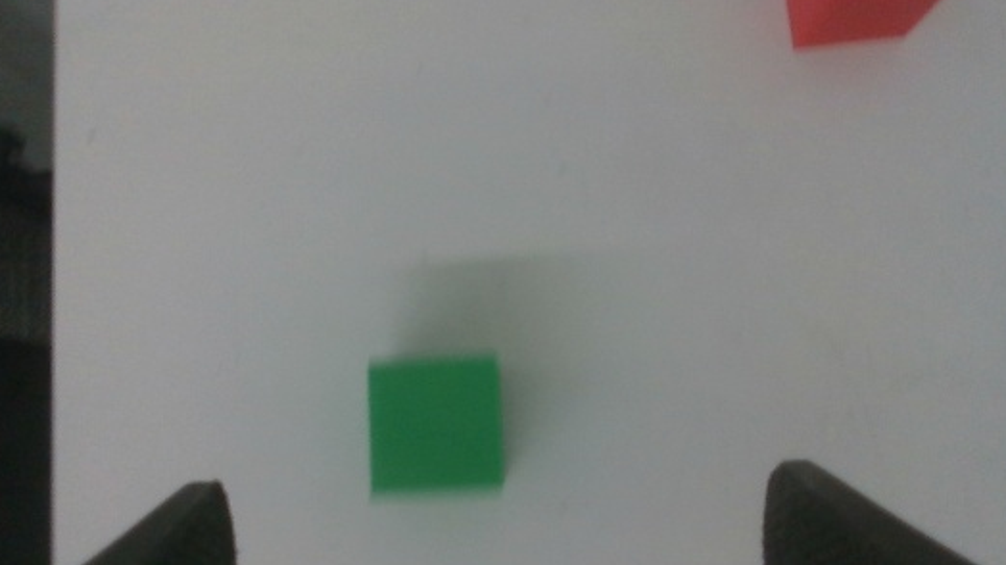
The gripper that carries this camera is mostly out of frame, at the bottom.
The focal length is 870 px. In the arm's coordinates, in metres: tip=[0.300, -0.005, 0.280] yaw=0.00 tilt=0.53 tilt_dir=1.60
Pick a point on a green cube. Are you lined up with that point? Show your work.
Green cube: at (434, 425)
Going straight down, the gripper lands at: (509, 487)
Error right in the picture ≈ -0.026 m
Error up in the picture ≈ 0.024 m
Picture right, in the arm's axes = (cos(yaw), sin(yaw)) = (cos(0.00), sin(0.00)) = (1.000, 0.000)
Picture up, in the arm's axes = (-sin(yaw), cos(yaw)) = (0.000, 1.000)
Move = error right × picture right + error up × picture up = -0.026 × (1.000, 0.000) + 0.024 × (0.000, 1.000) = (-0.026, 0.024) m
Target = tip + move = (0.300, -0.005) + (-0.026, 0.024) = (0.274, 0.019) m
Distance to move = √((-0.026)² + 0.024²) = 0.035 m
Lined up (within 0.02 m)? 0.035 ≥ 0.02, so no
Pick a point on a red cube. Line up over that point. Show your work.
Red cube: at (862, 2)
Going straight down, the gripper lands at: (509, 487)
Error right in the picture ≈ 0.148 m
Error up in the picture ≈ 0.186 m
Picture right, in the arm's axes = (cos(yaw), sin(yaw)) = (cos(0.00), sin(0.00)) = (1.000, 0.000)
Picture up, in the arm's axes = (-sin(yaw), cos(yaw)) = (0.000, 1.000)
Move = error right × picture right + error up × picture up = 0.148 × (1.000, 0.000) + 0.186 × (0.000, 1.000) = (0.148, 0.186) m
Target = tip + move = (0.300, -0.005) + (0.148, 0.186) = (0.448, 0.181) m
Distance to move = √(0.148² + 0.186²) = 0.238 m
Already lined up (within 0.02 m)? 0.238 ≥ 0.02, so no
